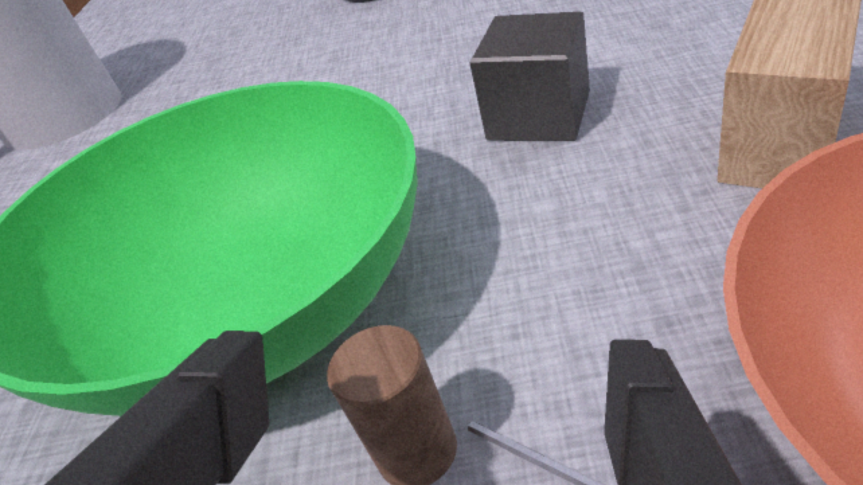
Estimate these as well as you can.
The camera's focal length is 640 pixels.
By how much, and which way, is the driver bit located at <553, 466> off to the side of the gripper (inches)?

Right 1.1 inches.

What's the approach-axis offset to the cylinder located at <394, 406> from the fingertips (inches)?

Around 0.8 inches.

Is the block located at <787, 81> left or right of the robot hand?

Right.

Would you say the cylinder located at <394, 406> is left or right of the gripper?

Left.

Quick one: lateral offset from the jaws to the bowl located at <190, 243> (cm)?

Left 12.1 centimetres.

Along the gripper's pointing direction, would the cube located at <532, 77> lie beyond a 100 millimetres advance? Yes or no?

Yes.

